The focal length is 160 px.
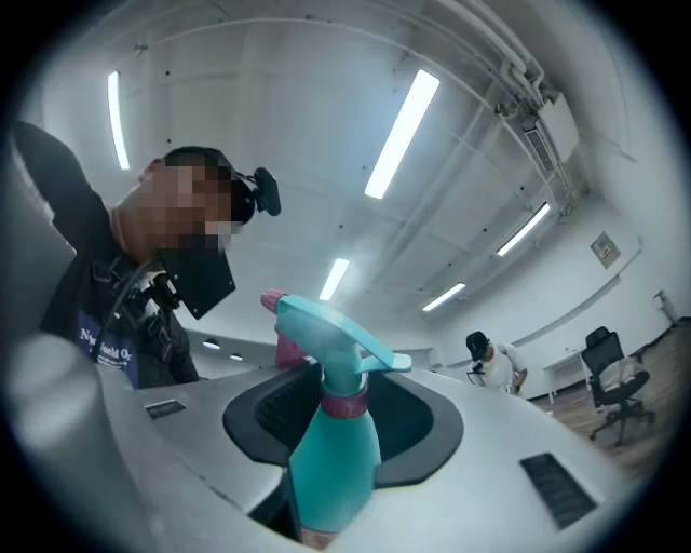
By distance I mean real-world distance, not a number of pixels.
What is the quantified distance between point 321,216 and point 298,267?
1560 mm

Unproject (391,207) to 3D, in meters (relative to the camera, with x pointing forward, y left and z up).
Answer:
(2.658, -0.823, 1.181)

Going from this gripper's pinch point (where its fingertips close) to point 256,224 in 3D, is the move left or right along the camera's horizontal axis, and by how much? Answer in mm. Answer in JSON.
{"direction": "left", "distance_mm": 1779}

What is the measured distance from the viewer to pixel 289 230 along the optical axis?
3144 mm

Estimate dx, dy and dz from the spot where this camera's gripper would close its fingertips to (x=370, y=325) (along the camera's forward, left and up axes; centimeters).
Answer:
(473.8, -82.9, -147.7)

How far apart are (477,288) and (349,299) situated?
3.881 meters

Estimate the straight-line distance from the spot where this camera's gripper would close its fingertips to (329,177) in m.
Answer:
2.741

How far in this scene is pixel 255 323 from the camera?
3.796m

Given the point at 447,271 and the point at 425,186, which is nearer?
the point at 425,186

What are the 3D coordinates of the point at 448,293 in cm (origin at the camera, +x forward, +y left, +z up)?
(342.1, -244.1, -40.8)

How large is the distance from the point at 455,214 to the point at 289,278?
4077mm

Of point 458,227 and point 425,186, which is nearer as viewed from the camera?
point 425,186

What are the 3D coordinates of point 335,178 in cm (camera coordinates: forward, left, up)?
(233.7, 13.8, 152.3)

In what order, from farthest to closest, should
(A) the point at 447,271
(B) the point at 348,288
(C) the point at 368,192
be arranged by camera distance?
(B) the point at 348,288, (A) the point at 447,271, (C) the point at 368,192

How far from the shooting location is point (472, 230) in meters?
2.787

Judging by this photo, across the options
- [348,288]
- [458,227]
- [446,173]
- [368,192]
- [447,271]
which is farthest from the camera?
[348,288]

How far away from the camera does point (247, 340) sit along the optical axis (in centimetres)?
350.5

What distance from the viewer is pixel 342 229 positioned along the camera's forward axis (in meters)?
3.089

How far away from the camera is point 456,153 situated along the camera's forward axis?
1.685 m

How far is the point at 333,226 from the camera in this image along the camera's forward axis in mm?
3042

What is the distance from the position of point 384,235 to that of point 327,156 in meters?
1.788

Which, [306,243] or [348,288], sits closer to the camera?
[306,243]

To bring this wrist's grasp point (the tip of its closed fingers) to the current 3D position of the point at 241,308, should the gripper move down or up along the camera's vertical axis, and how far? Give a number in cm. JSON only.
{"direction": "down", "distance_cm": 80.4}

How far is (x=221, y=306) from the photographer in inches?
144.01

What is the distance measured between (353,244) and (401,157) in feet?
7.083

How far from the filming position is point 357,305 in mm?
5126

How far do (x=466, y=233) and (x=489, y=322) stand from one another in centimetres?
263.4
